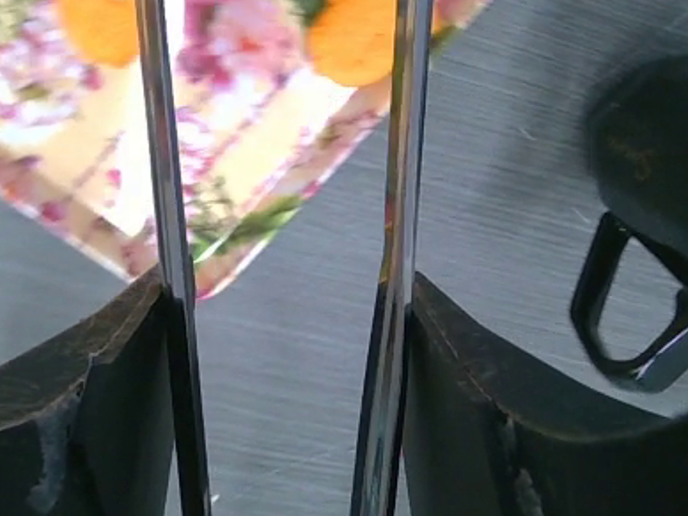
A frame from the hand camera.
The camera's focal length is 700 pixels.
Checking: how far is pixel <101, 508> from my camera right now? 8.4 centimeters.
the depth at pixel <336, 229>? 29.7 centimeters.
What's the straight distance from pixel <16, 375> over to pixel <318, 344>? 24.0 centimeters.
